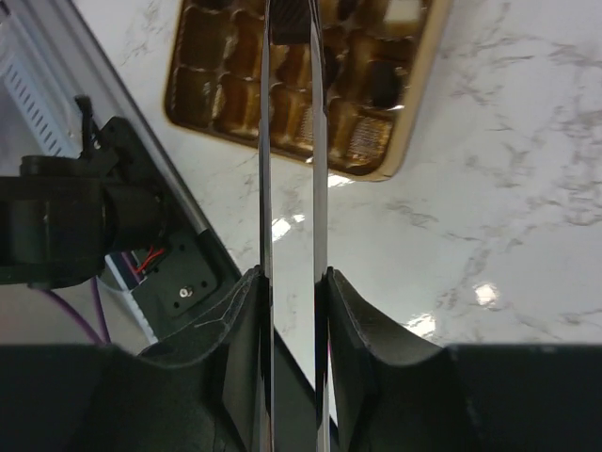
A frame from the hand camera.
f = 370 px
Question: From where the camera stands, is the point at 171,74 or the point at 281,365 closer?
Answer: the point at 171,74

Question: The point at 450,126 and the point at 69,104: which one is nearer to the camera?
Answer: the point at 450,126

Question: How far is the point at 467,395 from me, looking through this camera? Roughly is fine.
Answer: 34mm

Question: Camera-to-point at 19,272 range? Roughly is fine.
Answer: 224mm

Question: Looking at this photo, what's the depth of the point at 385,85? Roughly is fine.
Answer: 245mm

